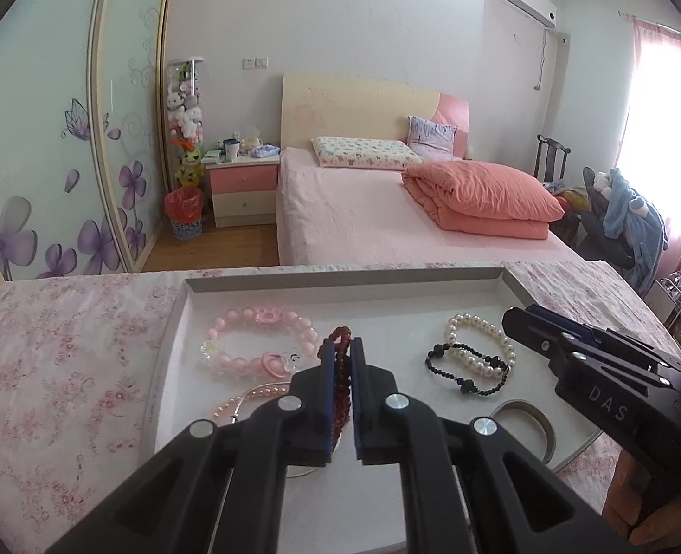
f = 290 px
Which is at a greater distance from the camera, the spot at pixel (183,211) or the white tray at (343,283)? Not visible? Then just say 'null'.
spot at pixel (183,211)
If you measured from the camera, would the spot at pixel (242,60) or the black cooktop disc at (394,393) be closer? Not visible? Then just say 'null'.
null
